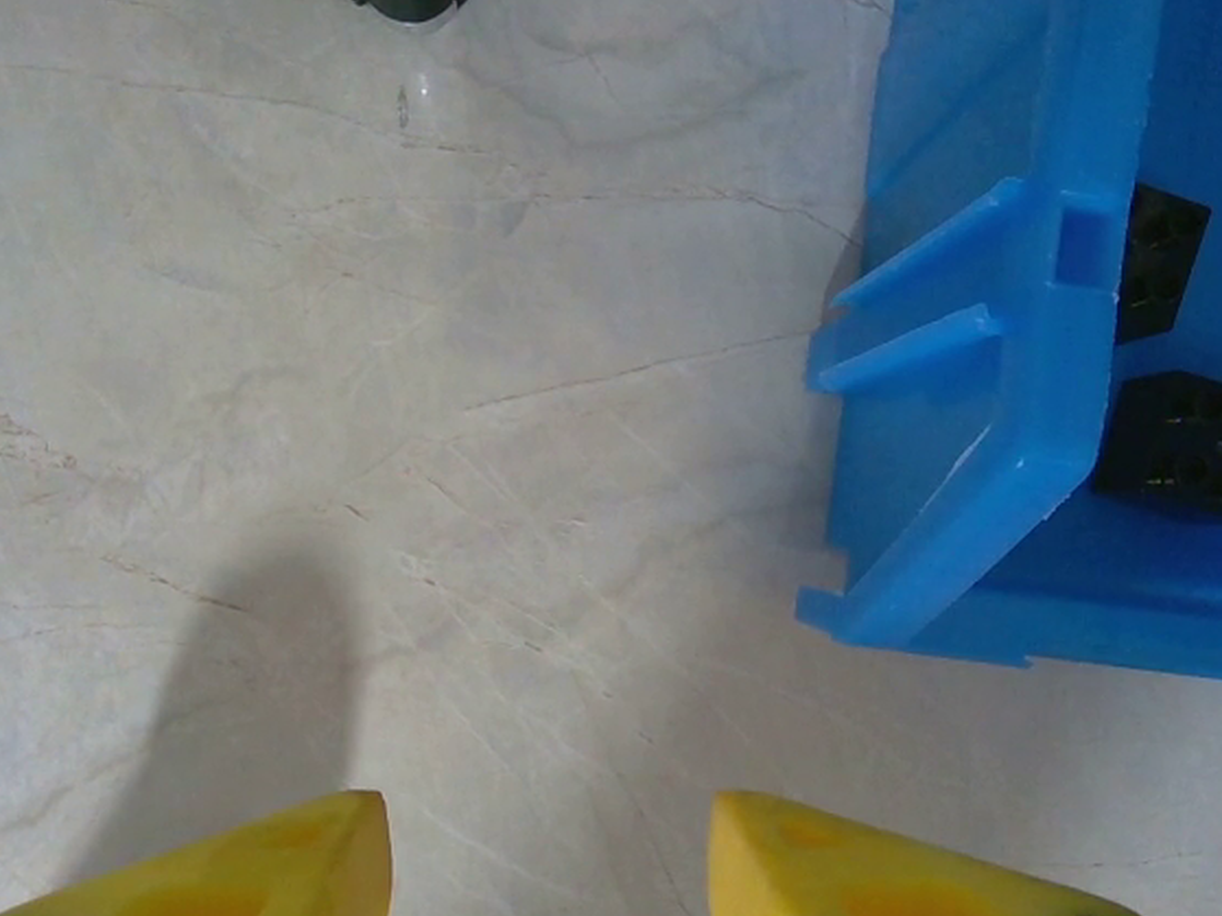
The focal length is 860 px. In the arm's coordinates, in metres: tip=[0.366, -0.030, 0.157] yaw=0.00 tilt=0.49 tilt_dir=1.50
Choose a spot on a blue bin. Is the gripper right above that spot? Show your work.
Blue bin: pixel (1030, 101)
Going straight down, the gripper lands at: (523, 663)
Offset right in the picture ≈ 0.076 m
Offset up in the picture ≈ 0.099 m
Picture right, in the arm's axes = (cos(yaw), sin(yaw)) = (cos(0.00), sin(0.00)) = (1.000, 0.000)
Picture up, in the arm's axes = (-sin(yaw), cos(yaw)) = (0.000, 1.000)
Move = offset right · picture right + offset up · picture up = 0.076 · (1.000, 0.000) + 0.099 · (0.000, 1.000) = (0.076, 0.099) m
Target = tip + move = (0.366, -0.030) + (0.076, 0.099) = (0.442, 0.069) m
Length of the move = √(0.076² + 0.099²) = 0.125 m
Lined up (within 0.02 m)? 0.125 ≥ 0.02, so no
